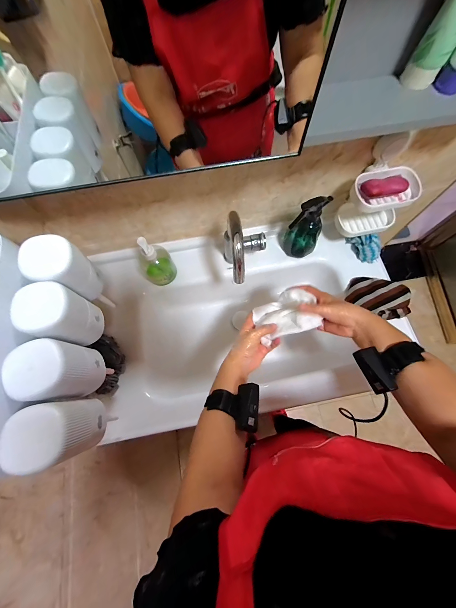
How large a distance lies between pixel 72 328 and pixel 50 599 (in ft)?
1.318

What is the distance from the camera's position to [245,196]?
53.7cm

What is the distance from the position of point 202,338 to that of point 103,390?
0.274 meters

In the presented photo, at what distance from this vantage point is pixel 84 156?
16.64 inches

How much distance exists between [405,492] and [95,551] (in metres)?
0.573

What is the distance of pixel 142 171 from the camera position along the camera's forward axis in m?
1.370

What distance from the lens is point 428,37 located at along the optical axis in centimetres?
29.0

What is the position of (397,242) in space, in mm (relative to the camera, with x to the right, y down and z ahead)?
(1045, -380, 1442)

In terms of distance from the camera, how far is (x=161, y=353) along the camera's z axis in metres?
0.618

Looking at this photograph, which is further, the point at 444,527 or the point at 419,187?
the point at 419,187

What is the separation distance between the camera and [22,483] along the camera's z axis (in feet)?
1.107

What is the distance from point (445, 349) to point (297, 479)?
4.518 ft

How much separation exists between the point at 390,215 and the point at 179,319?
1.985 feet

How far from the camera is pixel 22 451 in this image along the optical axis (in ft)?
0.778

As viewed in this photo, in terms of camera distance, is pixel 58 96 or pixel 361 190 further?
pixel 361 190

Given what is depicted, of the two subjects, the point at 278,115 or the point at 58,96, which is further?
the point at 278,115

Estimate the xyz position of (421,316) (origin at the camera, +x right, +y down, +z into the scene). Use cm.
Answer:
(104.2, 6.8, 126.0)

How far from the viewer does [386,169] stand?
49.6 centimetres

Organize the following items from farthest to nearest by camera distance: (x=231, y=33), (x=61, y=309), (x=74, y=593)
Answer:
(x=231, y=33), (x=74, y=593), (x=61, y=309)

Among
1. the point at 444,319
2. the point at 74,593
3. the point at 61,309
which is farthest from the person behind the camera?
the point at 444,319

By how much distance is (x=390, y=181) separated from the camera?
48.4 cm

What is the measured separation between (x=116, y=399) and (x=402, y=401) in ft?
1.812

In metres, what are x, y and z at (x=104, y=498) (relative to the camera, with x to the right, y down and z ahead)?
(-0.270, 0.425, 0.512)
